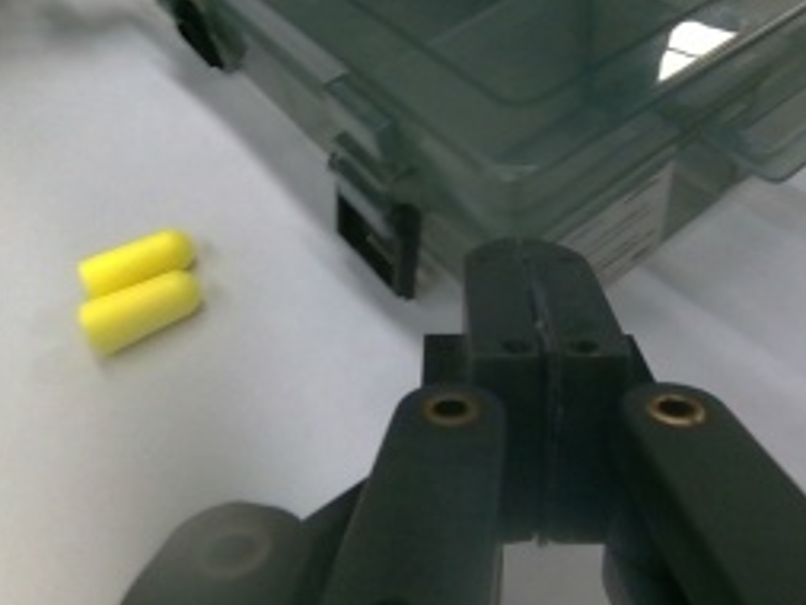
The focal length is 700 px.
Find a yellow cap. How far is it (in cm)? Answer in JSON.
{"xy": [129, 313], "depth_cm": 14.8}
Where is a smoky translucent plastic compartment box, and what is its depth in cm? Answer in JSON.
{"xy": [555, 46], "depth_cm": 13.2}
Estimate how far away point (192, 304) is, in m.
0.154
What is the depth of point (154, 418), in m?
0.143
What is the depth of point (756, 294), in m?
0.144
